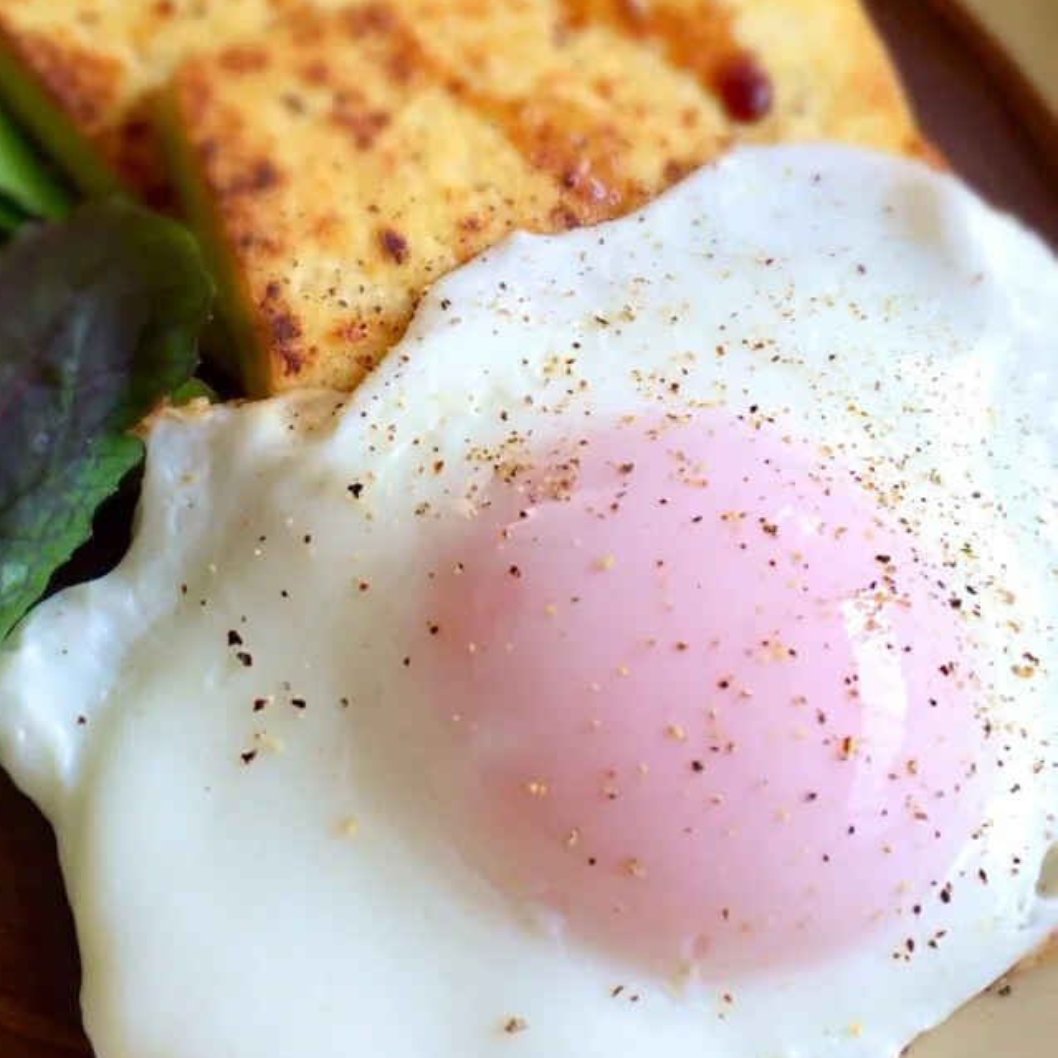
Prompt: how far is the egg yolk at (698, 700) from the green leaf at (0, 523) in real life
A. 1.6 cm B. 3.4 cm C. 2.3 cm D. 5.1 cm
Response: D

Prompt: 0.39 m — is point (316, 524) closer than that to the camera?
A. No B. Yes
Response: B

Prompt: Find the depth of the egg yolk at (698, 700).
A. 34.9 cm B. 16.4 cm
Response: B

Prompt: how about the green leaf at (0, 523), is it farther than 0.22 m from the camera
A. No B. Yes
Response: A

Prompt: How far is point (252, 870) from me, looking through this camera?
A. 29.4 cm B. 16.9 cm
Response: B

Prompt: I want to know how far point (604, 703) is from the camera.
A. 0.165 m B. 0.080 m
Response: A

